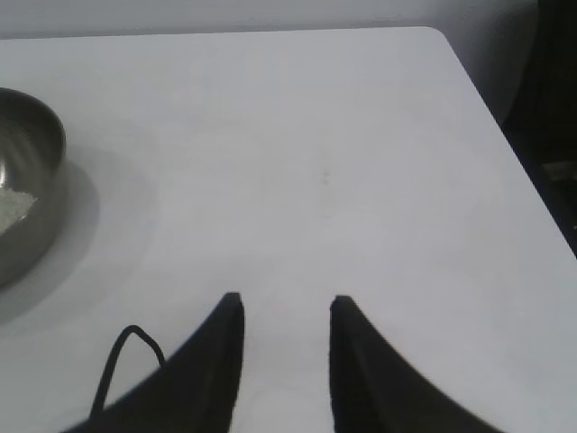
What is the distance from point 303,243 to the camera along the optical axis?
34.1 centimetres

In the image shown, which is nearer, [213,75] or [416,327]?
[416,327]

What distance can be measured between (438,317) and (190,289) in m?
0.17

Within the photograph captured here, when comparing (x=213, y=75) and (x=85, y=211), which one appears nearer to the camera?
(x=85, y=211)

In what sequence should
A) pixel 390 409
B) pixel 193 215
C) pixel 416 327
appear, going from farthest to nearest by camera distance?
pixel 193 215 → pixel 416 327 → pixel 390 409

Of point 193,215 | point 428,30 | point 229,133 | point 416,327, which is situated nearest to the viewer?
point 416,327

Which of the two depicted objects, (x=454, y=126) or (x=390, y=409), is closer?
(x=390, y=409)

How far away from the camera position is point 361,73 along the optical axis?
484mm

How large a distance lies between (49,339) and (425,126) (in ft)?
1.14

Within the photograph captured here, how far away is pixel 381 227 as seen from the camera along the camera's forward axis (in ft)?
1.15

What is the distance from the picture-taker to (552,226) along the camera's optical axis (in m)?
0.36

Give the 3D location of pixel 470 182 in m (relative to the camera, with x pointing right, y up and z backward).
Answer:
(0.147, 0.020, -0.384)

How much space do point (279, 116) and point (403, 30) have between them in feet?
0.71

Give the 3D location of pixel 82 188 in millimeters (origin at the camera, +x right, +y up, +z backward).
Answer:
(-168, 14, -374)

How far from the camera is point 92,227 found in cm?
34.9

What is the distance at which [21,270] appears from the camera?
1.006 feet

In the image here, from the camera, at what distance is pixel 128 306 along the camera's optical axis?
12.08 inches

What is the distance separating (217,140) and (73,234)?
0.14m

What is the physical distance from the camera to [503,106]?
26.90 inches

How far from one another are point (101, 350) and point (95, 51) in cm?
34.7

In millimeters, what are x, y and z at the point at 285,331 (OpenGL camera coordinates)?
(-4, -80, -296)

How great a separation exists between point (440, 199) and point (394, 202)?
0.04 metres

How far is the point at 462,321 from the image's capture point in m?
0.30
